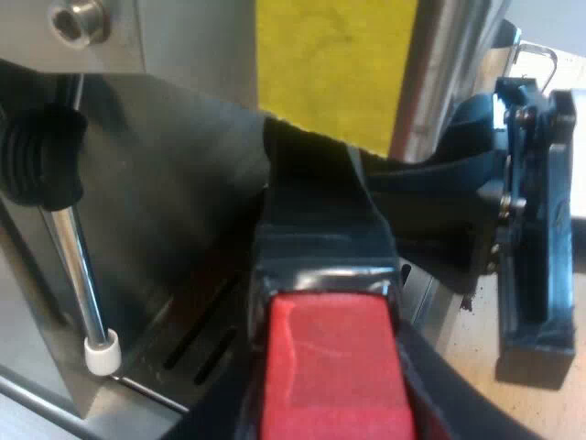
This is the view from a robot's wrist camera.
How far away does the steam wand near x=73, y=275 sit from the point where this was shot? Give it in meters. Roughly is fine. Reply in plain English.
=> Around 0.19 m.
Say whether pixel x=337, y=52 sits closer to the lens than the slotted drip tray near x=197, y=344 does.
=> yes
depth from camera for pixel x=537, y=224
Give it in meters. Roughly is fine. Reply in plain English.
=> Maybe 0.18 m.
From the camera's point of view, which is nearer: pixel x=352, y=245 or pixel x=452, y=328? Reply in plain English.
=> It's pixel x=352, y=245.
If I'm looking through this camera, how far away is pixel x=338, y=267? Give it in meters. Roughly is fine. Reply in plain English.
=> It's roughly 0.10 m from the lens.
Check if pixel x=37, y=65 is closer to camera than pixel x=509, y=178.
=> yes
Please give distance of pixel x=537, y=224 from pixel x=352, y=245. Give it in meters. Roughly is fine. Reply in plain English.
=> approx 0.10 m
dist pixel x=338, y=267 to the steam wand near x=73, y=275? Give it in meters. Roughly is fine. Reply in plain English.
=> Roughly 0.13 m in a straight line.
